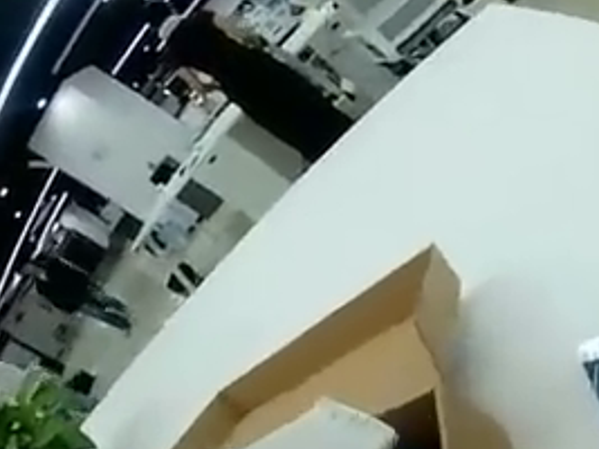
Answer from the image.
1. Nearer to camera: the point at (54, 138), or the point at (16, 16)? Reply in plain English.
Should be the point at (16, 16).
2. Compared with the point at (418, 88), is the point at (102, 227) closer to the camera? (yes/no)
no
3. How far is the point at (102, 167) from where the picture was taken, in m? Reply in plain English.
5.37 meters from the camera.
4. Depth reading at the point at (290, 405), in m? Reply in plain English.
Estimated at 0.43 meters.
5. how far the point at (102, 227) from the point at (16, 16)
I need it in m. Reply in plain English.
Approximately 2.98 meters.
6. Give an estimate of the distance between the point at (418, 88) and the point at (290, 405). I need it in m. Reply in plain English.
About 0.61 meters, straight-line.
